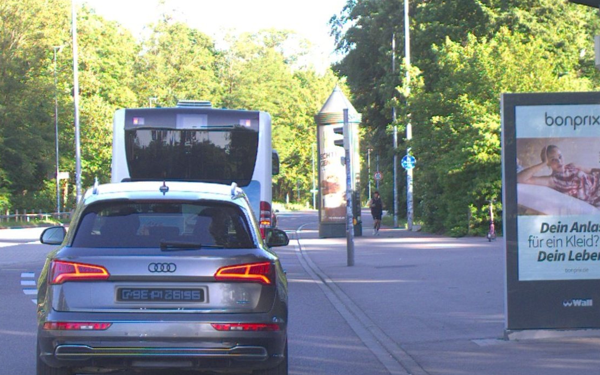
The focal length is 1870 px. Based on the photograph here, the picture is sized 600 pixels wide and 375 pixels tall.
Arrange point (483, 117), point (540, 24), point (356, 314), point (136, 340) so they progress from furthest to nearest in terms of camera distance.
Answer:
point (540, 24)
point (483, 117)
point (356, 314)
point (136, 340)

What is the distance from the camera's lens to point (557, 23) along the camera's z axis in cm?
7543

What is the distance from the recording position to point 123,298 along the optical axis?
1288 cm

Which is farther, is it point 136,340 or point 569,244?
point 569,244

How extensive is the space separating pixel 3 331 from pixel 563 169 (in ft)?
21.2

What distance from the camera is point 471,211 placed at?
61986mm

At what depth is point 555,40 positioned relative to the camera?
6407 cm

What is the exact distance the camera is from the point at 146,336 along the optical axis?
12801 millimetres

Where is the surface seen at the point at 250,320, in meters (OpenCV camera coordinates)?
(-0.34, 0.92, 12.89)

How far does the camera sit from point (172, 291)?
41.9 feet

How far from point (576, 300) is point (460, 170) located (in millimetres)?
43216

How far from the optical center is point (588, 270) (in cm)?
1843

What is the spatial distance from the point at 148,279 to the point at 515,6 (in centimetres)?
6446

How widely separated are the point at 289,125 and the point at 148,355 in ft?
52.8

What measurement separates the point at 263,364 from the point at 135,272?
109cm

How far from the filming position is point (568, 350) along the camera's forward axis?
17.6 metres

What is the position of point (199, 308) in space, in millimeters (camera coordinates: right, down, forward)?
(-691, 827, 12761)

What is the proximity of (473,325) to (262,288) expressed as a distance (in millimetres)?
8376

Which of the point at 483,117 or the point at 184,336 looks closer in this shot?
the point at 184,336

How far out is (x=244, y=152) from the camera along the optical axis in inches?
1122

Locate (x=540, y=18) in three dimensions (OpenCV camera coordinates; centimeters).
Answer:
(957, -669, 7469)

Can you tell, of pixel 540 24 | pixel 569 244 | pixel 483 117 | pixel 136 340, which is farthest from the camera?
pixel 540 24
